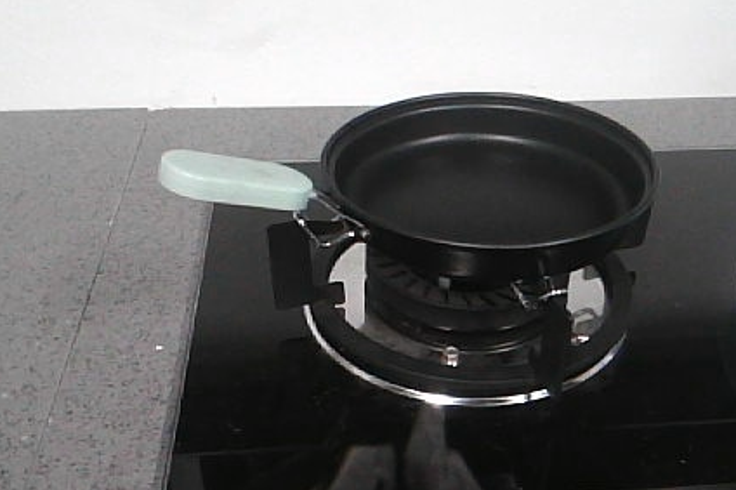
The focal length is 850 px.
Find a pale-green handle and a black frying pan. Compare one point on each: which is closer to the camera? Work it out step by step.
Pale-green handle: pixel (200, 176), depth ≈ 34.0 cm
Black frying pan: pixel (486, 188), depth ≈ 46.3 cm
Comparison: 34.0 < 46.3
Closer to the camera: pale-green handle
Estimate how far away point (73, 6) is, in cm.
61.7
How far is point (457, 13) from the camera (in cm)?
64.8
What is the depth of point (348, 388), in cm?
41.4
